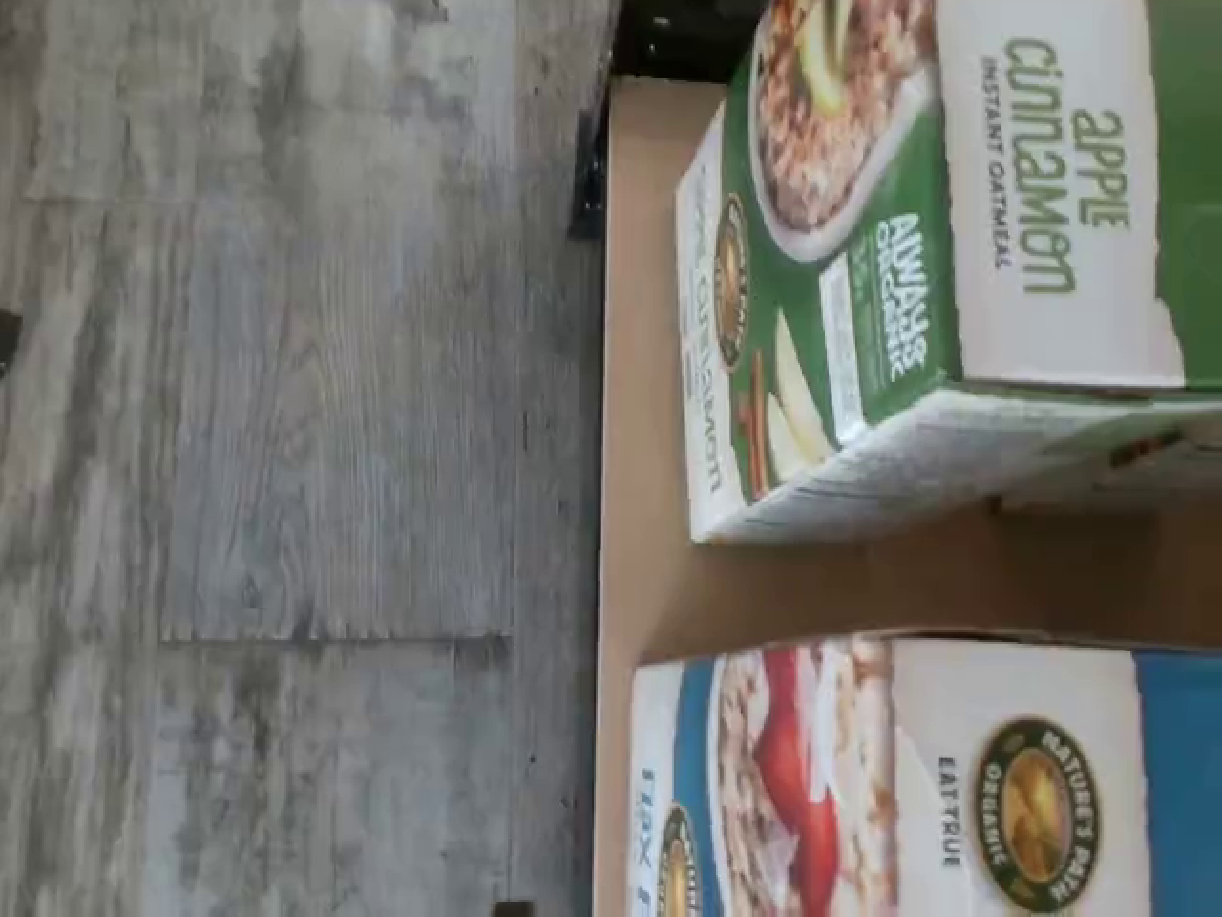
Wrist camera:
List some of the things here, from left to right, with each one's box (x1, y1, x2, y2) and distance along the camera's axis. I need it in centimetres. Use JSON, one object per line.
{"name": "brown cardboard tray", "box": [594, 80, 1222, 917], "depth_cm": 40.9}
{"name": "blue oatmeal box", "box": [628, 636, 1222, 917], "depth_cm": 18.6}
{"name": "green oatmeal box", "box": [676, 0, 1222, 541], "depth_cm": 20.0}

